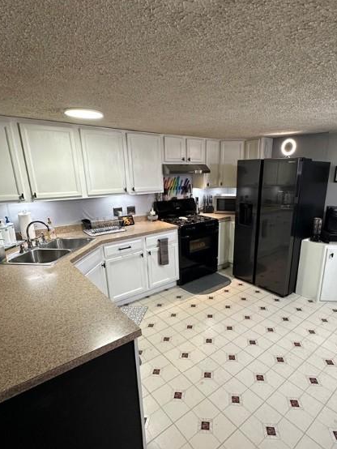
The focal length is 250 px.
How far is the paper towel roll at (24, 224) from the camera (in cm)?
249.2
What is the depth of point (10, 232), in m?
2.359
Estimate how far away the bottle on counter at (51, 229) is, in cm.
284.8
